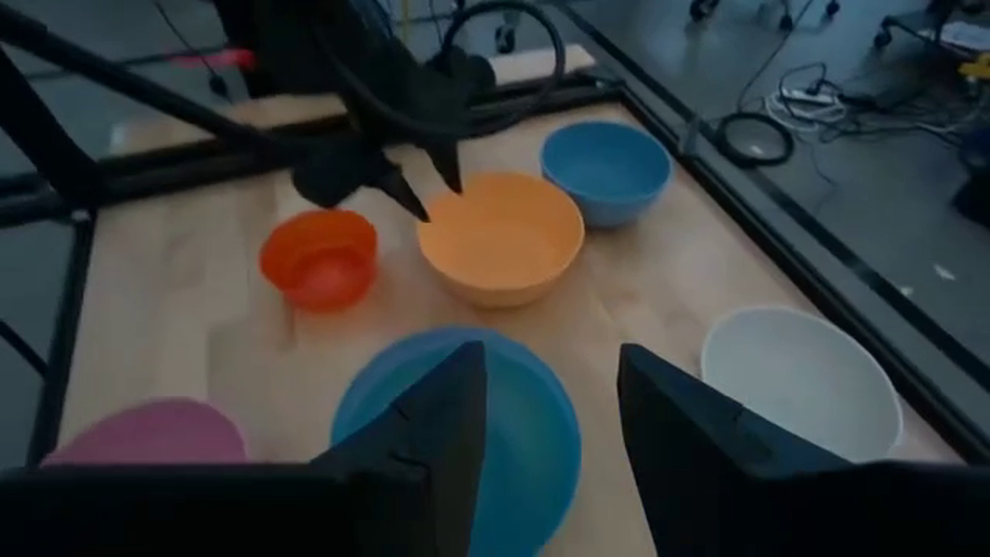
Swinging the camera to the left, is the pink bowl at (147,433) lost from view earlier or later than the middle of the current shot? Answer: Later.
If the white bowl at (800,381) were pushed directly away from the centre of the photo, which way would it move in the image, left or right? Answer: Right.
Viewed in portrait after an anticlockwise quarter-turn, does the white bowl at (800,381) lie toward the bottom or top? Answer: Top.
